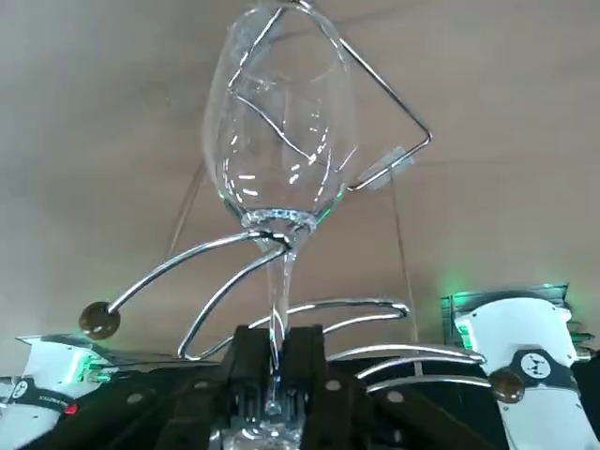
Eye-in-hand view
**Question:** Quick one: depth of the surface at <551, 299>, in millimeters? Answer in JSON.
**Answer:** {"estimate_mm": 614}

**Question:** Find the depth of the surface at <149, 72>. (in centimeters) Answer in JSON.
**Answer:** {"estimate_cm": 34.5}

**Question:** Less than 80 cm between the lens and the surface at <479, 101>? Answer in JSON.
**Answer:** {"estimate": true}

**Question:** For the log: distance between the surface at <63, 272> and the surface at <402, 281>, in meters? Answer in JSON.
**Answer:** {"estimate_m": 0.602}

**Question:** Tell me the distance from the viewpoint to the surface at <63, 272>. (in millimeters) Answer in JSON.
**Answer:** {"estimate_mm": 651}

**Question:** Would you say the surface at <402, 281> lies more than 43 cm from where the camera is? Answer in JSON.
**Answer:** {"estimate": true}

